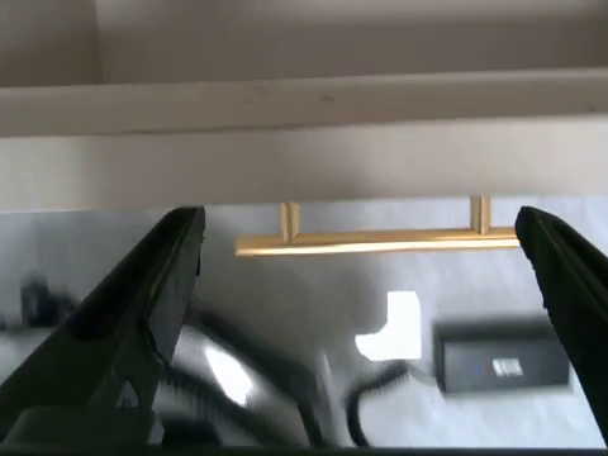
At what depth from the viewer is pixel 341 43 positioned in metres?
0.246

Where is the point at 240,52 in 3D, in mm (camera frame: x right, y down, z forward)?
(-38, -106, 250)

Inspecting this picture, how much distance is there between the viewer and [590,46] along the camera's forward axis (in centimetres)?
22.1

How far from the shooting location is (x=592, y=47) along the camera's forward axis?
0.724 feet

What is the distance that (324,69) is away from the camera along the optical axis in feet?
0.814

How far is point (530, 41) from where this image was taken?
0.222 meters

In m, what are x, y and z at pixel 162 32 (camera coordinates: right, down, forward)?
(-0.083, -0.116, 0.249)

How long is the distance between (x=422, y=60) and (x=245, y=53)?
0.347 ft

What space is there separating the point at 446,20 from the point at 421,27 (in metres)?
0.015

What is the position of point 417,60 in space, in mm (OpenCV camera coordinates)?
(67, -99, 238)

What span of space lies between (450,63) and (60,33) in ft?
0.675

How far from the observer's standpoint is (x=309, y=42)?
248 millimetres

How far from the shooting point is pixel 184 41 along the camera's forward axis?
0.250 m

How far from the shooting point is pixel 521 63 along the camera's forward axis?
222 millimetres

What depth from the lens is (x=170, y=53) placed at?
9.77 inches

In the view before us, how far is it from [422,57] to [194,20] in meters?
0.138
